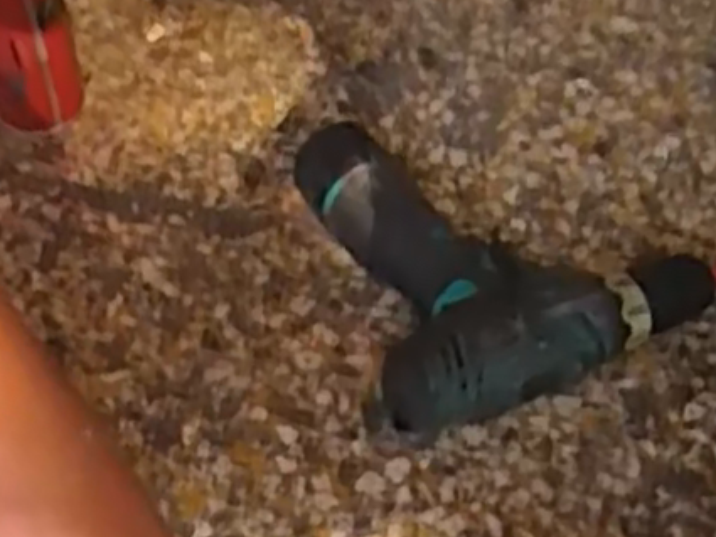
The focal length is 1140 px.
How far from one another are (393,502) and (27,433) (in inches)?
12.54

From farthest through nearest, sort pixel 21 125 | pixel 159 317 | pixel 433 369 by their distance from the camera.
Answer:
pixel 21 125 → pixel 159 317 → pixel 433 369

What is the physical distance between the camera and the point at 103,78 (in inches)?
29.26

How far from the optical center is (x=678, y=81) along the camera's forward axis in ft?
2.507

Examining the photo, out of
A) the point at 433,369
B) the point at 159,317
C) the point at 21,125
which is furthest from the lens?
the point at 21,125

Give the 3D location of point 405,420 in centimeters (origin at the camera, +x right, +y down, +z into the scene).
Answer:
(2.4, 7.8, 58.5)

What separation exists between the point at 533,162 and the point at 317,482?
253 mm

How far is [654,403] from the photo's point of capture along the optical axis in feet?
2.063

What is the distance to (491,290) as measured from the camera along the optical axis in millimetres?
615

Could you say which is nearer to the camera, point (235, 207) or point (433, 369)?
point (433, 369)

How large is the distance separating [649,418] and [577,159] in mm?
181

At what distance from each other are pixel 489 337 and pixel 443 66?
9.45 inches

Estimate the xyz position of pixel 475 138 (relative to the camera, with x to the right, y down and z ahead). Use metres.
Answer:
(0.073, -0.080, 0.731)

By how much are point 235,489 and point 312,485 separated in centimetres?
4.1

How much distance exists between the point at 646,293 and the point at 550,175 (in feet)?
0.381

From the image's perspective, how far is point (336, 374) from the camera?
627 millimetres

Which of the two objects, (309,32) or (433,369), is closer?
(433,369)

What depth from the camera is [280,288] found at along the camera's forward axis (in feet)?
2.170

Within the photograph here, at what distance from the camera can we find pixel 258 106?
0.740 meters

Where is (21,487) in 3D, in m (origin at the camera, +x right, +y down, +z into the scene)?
(-0.089, 0.058, 0.291)

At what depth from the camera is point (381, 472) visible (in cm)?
60.0

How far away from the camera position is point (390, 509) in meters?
0.587
